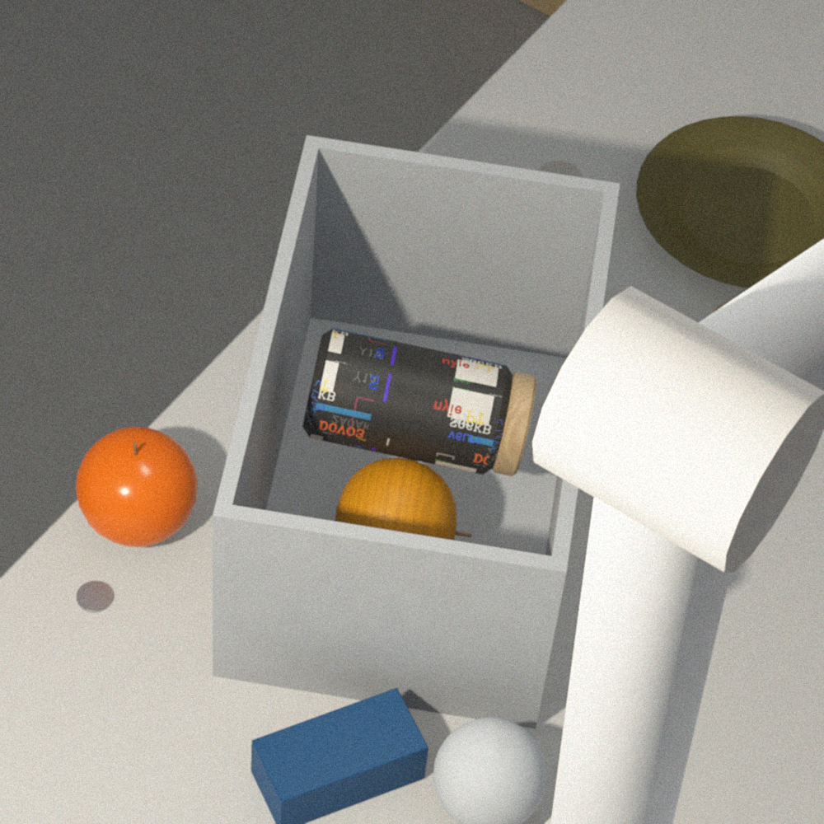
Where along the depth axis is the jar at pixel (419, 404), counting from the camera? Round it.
~1.5 metres.
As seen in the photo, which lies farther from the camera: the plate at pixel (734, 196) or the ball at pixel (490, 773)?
The plate.
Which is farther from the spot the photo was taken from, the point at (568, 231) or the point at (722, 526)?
The point at (568, 231).
